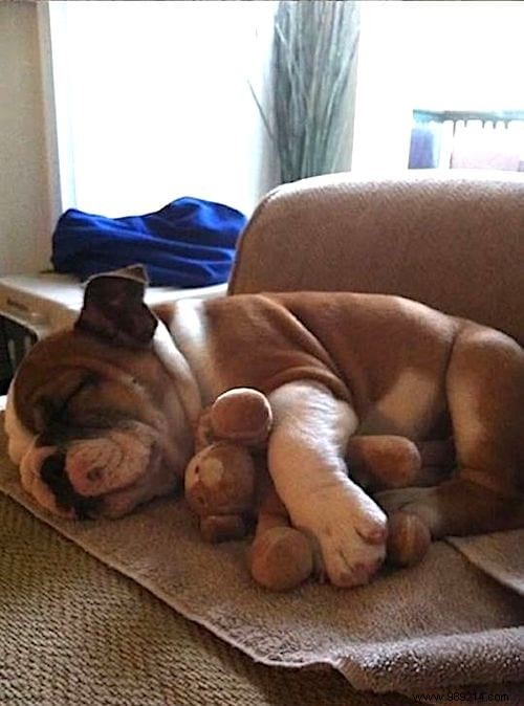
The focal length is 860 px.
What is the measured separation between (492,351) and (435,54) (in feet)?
4.84

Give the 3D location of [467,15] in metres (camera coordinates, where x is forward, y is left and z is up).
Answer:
(2.11, -0.50, 0.83)

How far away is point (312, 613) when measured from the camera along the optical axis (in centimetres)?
77

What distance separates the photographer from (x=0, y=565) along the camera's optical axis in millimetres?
873

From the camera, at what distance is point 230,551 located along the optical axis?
88 centimetres

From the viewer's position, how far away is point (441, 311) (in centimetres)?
121

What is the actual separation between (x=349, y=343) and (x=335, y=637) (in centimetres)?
43

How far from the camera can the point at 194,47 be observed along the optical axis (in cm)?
244

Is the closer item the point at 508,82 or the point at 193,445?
the point at 193,445

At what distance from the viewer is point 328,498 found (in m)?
0.84

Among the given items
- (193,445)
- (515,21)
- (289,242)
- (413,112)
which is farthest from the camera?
(413,112)

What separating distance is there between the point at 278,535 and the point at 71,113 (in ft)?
5.49

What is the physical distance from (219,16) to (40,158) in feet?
2.29

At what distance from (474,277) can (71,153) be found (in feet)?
4.47

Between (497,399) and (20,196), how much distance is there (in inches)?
60.4

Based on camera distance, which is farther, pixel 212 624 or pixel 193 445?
pixel 193 445

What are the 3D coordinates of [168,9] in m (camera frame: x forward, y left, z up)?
(2.36, 0.26, 0.94)

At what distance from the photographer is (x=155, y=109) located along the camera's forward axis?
2416 mm

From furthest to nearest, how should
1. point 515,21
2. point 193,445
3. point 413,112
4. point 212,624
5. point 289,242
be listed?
point 413,112 → point 515,21 → point 289,242 → point 193,445 → point 212,624

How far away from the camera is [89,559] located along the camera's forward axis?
88 centimetres

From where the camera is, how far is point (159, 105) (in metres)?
2.42

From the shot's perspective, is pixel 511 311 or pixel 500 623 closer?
pixel 500 623

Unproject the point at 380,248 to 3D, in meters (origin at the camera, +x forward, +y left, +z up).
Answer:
(1.25, -0.17, 0.15)
